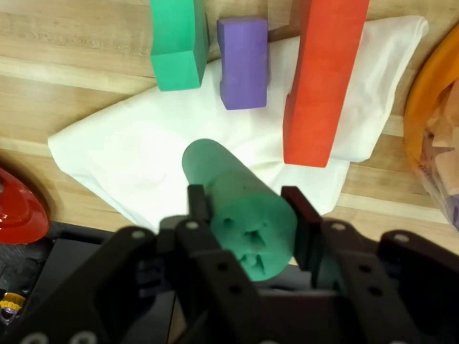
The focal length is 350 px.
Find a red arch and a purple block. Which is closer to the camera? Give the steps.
Red arch: at (321, 92), depth ~ 26.7 cm
Purple block: at (244, 63), depth ~ 30.5 cm
Depths: 26.7 < 30.5
Closer to the camera: red arch
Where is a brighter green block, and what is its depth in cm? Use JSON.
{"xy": [178, 49], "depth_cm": 28.4}
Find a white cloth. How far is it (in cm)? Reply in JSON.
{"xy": [122, 150], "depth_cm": 43.0}
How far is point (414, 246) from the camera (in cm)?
11.4
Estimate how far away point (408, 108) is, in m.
0.360
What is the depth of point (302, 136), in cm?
29.1
